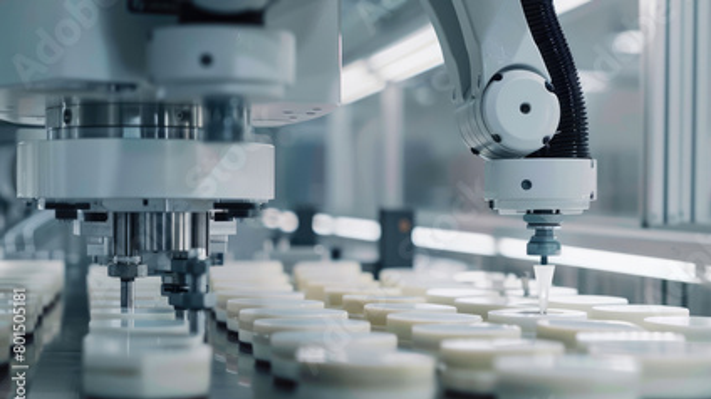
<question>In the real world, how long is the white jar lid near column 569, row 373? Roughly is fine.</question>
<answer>Approximately 8 cm.</answer>
